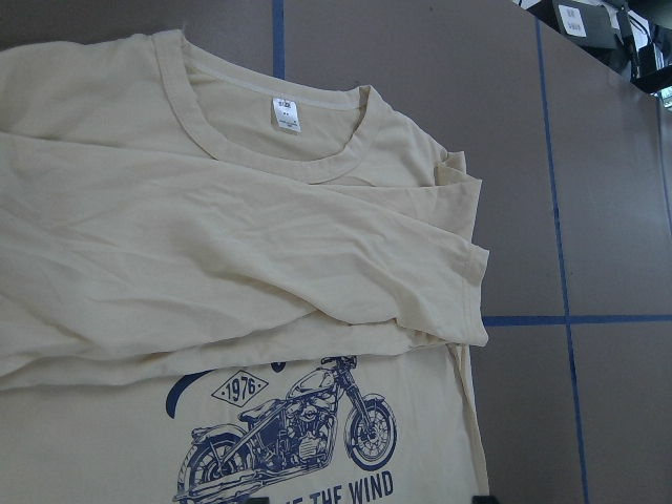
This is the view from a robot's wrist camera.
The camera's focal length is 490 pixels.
Q1. How far off is the spot at pixel x=209, y=228 from whoever took this picture? Roughly is fine. Answer in a sentence.
A1. The spot at pixel x=209, y=228 lies at roughly 0.31 m from the camera.

Q2. Say the depth of the spot at pixel x=61, y=187. Roughly is fine. Answer in a sentence.
A2. Relative to the camera, the spot at pixel x=61, y=187 sits at a depth of 0.26 m.

Q3. How far into the scene is the spot at pixel x=547, y=474, counting from the camera? Roughly is fine. Answer in a sentence.
A3. In camera coordinates, the spot at pixel x=547, y=474 has a depth of 0.51 m.

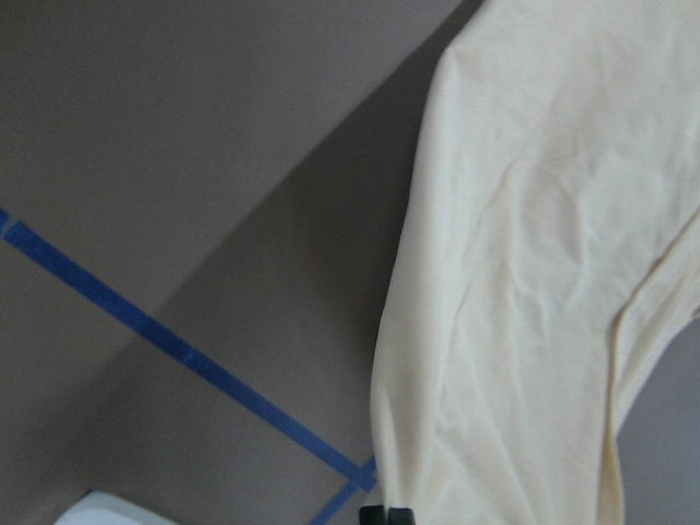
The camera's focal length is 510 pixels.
Q4. How far off is the spot at pixel x=43, y=438 from whoever took this picture? Roughly is fine. Answer in a sentence.
A4. The spot at pixel x=43, y=438 lies at roughly 0.24 m from the camera.

Q5. Say the depth of the spot at pixel x=525, y=399. Roughly is fine. Answer in a sentence.
A5. Relative to the camera, the spot at pixel x=525, y=399 sits at a depth of 0.34 m.

Q6. How far into the scene is the spot at pixel x=20, y=295, counting from the camera? Roughly is fine. Answer in a sentence.
A6. In camera coordinates, the spot at pixel x=20, y=295 has a depth of 0.22 m.

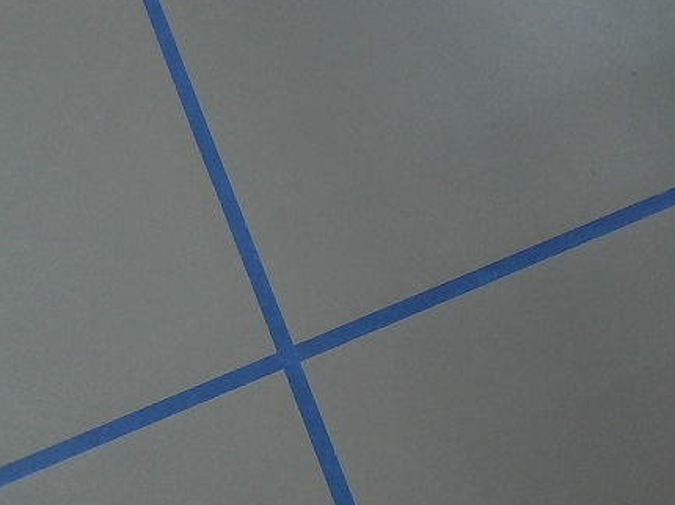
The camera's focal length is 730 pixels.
Q7. How far off is the spot at pixel x=69, y=350 from whoever took this picture? Roughly is fine. Answer in a sentence.
A7. The spot at pixel x=69, y=350 lies at roughly 0.41 m from the camera.

Q8. Say the depth of the spot at pixel x=178, y=199. Roughly is fine. Answer in a sentence.
A8. Relative to the camera, the spot at pixel x=178, y=199 sits at a depth of 0.44 m.

Q9. How far into the scene is the spot at pixel x=269, y=471, counting from the camera? Roughly is fine. Answer in a sentence.
A9. In camera coordinates, the spot at pixel x=269, y=471 has a depth of 0.39 m.

